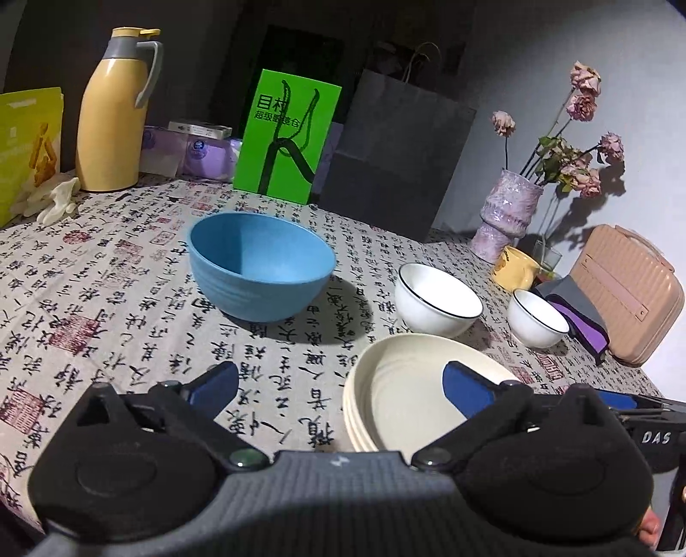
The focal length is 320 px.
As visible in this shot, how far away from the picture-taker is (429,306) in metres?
0.338

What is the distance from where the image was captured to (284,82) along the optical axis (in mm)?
566

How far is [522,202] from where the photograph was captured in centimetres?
69.2

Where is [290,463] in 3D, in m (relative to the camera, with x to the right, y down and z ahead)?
(-0.010, 0.036, 0.057)

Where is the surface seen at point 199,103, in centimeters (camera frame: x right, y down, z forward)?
(-140.0, -178.8, 256.2)

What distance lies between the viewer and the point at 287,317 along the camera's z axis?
301mm

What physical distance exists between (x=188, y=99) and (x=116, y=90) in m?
2.464

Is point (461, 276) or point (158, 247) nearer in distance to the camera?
point (158, 247)

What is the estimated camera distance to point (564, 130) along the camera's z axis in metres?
0.919

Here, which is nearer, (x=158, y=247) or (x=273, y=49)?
(x=158, y=247)

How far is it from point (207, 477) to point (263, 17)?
488.2 cm

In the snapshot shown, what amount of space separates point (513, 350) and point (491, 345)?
4.6cm

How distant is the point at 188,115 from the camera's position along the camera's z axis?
2402 mm

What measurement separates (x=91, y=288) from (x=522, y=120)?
5.465 ft

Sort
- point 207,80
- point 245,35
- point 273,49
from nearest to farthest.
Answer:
point 207,80, point 245,35, point 273,49

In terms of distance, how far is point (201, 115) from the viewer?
277.0 centimetres

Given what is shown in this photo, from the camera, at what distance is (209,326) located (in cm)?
29.0

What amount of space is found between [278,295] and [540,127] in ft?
4.627

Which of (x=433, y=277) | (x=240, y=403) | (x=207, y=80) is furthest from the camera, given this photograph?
(x=207, y=80)

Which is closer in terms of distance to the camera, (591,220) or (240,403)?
(240,403)

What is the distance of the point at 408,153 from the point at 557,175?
1.292 feet

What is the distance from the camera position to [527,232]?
1.109 m

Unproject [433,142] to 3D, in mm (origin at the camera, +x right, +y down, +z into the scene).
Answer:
(199, -306, 623)
